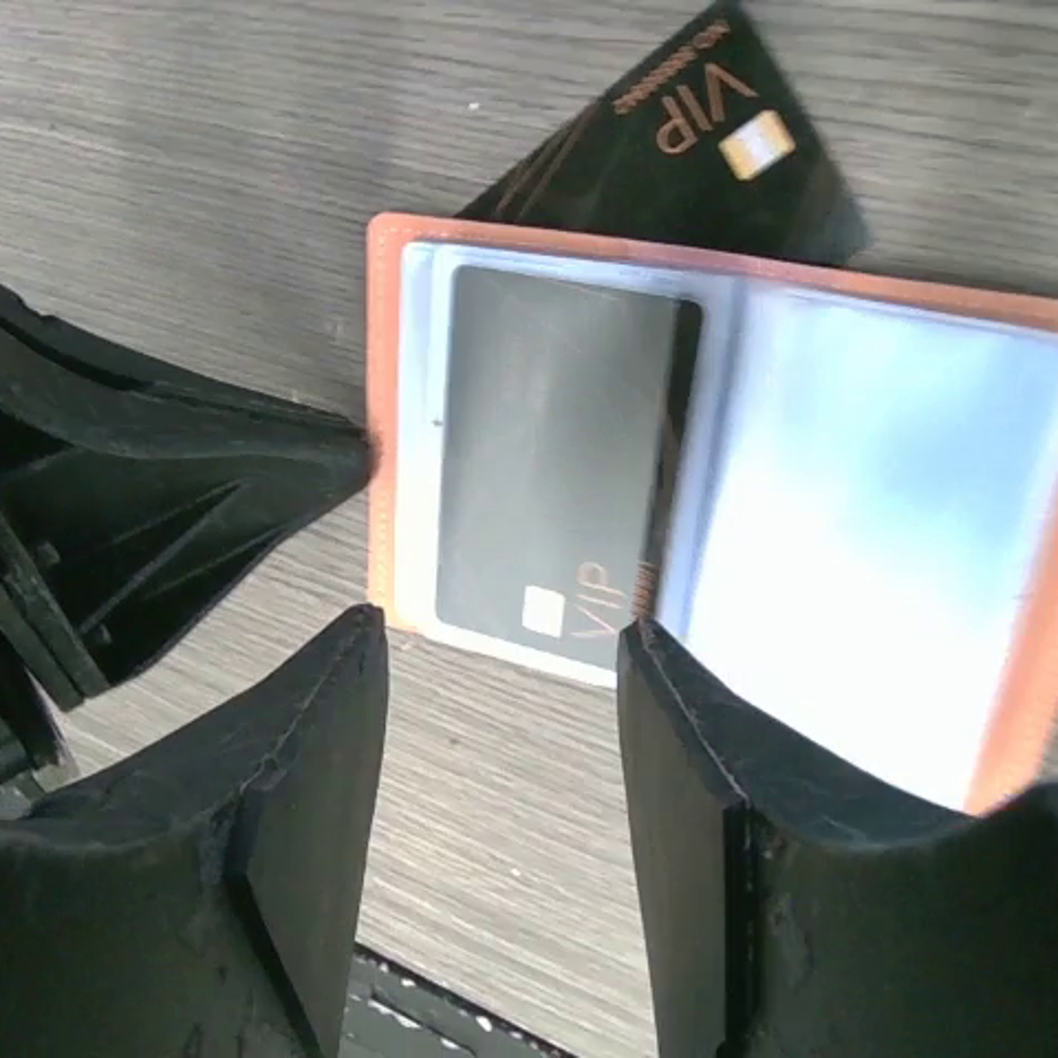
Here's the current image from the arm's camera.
narrower than 3 inches, the black credit card at pixel (569, 351)? Write 1 for yes and 0 for no.
1
Before I go further, how long is the black credit card at pixel (569, 351)?
3.3 inches.
The black credit card at pixel (569, 351) and the salmon-tan leather-look folding card holder at pixel (796, 457): distance?
2.0 inches.
